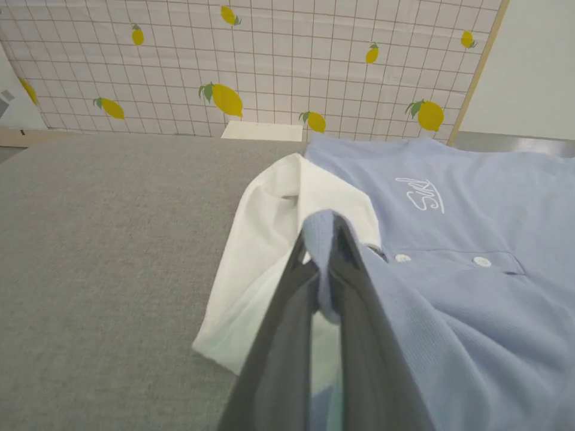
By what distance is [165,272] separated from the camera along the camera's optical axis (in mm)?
220

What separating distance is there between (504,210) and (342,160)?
17.2 cm

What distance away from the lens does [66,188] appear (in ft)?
0.988

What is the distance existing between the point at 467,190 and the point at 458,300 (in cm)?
15.6

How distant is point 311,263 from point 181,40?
0.848 m

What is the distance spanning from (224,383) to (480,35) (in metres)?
0.910

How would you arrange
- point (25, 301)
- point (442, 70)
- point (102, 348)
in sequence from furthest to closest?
point (442, 70), point (25, 301), point (102, 348)

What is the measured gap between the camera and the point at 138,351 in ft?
0.590

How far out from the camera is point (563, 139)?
100.5cm

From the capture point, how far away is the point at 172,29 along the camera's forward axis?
0.725 m

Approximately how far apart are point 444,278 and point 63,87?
107.7 cm

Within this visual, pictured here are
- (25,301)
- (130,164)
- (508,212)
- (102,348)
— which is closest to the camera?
(102,348)

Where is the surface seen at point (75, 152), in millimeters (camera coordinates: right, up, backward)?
(-251, 75, -361)

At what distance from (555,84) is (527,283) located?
112.3 centimetres

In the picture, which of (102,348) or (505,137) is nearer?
(102,348)

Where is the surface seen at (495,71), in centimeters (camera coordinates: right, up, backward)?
(68.1, 47.6, -87.4)

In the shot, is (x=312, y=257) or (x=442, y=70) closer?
(x=312, y=257)

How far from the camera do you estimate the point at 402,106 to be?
81.0 centimetres

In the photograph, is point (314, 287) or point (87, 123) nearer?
point (314, 287)

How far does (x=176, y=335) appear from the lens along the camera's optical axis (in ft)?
0.614

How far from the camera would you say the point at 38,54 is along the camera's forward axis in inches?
31.17

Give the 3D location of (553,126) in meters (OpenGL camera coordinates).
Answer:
(1.002, 0.338, -0.983)

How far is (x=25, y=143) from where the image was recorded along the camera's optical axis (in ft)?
3.287
